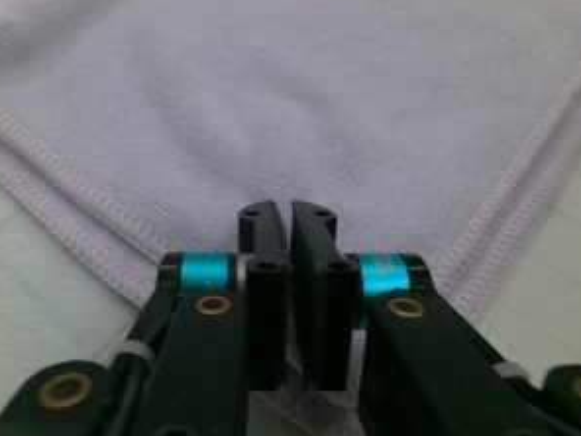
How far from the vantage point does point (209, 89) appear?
0.144 metres

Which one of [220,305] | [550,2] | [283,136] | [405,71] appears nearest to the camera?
[220,305]

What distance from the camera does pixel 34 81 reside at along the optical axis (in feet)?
0.428

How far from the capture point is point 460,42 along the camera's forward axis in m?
0.178

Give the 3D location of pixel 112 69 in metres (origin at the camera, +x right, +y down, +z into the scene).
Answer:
(-0.060, -0.050, 0.138)

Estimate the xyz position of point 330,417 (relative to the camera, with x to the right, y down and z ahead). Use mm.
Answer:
(8, 39, 84)

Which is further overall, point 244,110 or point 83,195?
point 244,110

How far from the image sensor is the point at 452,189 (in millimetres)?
140

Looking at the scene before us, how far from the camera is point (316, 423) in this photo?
0.084 m

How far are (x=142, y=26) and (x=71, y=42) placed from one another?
0.086 ft

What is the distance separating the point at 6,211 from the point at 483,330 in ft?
0.442

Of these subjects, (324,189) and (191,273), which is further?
(324,189)

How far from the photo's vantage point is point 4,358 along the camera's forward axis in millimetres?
94

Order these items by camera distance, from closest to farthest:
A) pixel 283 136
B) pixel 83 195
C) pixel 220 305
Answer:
pixel 220 305, pixel 83 195, pixel 283 136

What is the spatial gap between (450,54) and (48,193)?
0.155 meters

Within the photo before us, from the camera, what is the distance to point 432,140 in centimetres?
14.9

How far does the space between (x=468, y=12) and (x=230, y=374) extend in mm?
190

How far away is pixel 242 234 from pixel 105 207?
47 millimetres

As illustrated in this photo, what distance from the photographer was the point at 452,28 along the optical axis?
0.182m

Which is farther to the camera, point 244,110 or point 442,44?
point 442,44

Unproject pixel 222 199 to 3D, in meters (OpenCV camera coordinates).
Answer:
(-0.018, -0.005, 0.109)

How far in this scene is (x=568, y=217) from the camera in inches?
5.53
